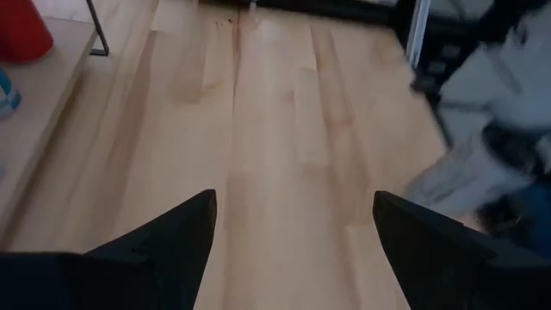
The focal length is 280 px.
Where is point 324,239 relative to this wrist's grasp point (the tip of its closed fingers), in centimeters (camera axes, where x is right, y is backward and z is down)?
(4.3, -20.7, 7.4)

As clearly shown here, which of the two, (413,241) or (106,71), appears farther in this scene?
(106,71)

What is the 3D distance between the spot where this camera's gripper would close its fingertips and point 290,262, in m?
0.208

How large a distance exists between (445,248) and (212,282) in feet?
0.806

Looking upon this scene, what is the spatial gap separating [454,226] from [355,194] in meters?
0.286

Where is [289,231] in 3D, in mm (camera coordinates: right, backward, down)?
(14, -314, 82)

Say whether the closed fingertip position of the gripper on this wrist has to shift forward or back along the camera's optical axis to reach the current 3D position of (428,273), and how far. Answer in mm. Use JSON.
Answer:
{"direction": "back", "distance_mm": 31}

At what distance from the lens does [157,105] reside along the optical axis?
0.370 m

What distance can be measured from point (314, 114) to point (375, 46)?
0.251 m

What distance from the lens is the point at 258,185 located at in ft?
1.105

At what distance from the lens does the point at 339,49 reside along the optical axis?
52.1 centimetres

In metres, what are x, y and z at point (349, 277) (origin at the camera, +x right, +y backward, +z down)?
(0.078, -0.299, 0.129)

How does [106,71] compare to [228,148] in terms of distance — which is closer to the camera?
[228,148]

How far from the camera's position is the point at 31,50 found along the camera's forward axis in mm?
299

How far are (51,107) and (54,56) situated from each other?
78 millimetres

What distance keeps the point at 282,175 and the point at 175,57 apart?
0.252 metres

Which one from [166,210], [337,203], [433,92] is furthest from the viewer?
[433,92]

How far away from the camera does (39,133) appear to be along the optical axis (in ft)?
0.888

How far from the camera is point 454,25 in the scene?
2.033ft

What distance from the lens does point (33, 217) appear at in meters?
0.269

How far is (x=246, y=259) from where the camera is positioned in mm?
289

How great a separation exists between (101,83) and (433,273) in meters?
0.427

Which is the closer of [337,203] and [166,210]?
[166,210]

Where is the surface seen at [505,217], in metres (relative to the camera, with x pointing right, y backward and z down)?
(0.283, -0.341, 0.074)

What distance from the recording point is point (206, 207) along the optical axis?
0.087 metres

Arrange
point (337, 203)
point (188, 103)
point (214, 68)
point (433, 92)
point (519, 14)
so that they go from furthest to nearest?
1. point (519, 14)
2. point (433, 92)
3. point (214, 68)
4. point (188, 103)
5. point (337, 203)

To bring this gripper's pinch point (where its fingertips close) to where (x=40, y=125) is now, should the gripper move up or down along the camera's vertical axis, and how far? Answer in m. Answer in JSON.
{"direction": "up", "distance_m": 0.052}
